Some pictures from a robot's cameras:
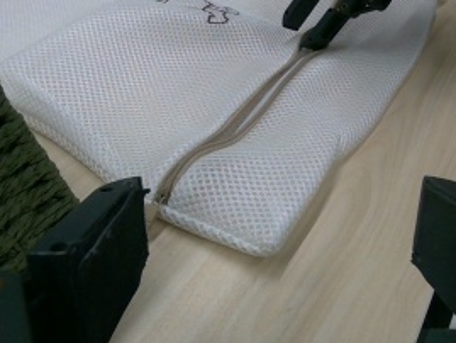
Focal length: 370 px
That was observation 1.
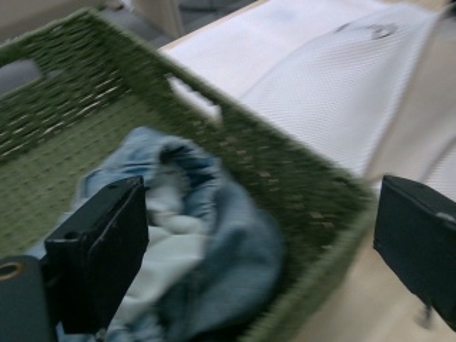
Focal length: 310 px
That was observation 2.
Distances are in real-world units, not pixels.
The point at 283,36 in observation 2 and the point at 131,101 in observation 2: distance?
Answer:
26.4 cm
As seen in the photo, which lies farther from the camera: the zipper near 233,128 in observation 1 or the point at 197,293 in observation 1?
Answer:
My answer is the zipper near 233,128 in observation 1.
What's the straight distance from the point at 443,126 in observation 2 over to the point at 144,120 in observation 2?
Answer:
roughly 35.4 cm
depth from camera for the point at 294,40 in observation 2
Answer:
It's about 48.6 cm away.
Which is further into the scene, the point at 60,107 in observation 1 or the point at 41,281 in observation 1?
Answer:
the point at 60,107 in observation 1
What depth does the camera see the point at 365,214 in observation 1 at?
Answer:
The point at 365,214 in observation 1 sits about 21.9 cm away.
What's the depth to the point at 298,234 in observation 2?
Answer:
Maybe 27.6 cm.
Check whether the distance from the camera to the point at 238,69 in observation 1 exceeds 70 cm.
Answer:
no
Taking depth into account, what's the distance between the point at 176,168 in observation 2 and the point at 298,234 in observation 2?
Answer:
About 12.3 cm.
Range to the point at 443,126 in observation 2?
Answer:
Looks like 33.4 cm.
